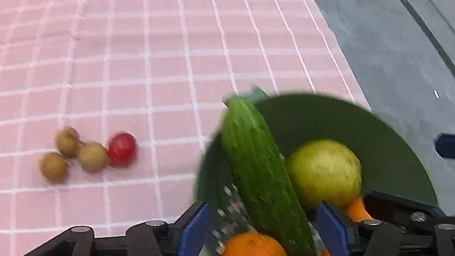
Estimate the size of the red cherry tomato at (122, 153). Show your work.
True span ≈ 3.2 cm
Edge pixels: (122, 131), (122, 168)
Span in pixels = 168 − 131 = 37 px
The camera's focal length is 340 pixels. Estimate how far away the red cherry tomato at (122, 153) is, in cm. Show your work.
Depth = focal length × true span ÷ span in pixels = 340 × 3.2 ÷ 37 = 29.4 cm
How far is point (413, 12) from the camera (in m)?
1.413
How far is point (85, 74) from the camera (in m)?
0.331
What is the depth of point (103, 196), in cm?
26.9
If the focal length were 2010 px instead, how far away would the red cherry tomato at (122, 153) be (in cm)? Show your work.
Depth = focal length × true span ÷ span in pixels = 2010 × 3.2 ÷ 37 = 173.8 cm
